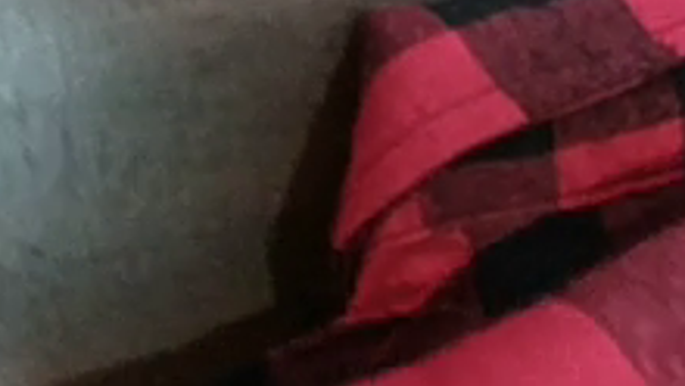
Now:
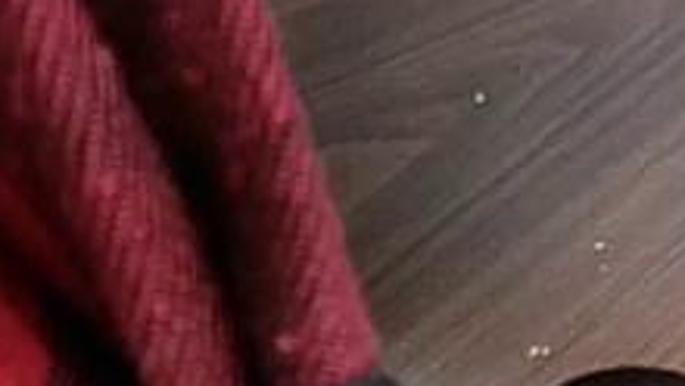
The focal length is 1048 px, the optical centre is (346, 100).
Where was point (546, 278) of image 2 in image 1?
out of view
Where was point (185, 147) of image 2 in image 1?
moved
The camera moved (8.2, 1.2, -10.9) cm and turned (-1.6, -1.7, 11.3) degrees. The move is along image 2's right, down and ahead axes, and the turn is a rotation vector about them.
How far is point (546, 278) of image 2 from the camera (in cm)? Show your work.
In image 1: out of view, so can't triangulate
Estimated depth ≈ 36.3 cm
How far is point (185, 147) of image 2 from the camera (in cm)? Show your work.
In image 1: it moved, so can't triangulate
Estimated depth ≈ 7.2 cm
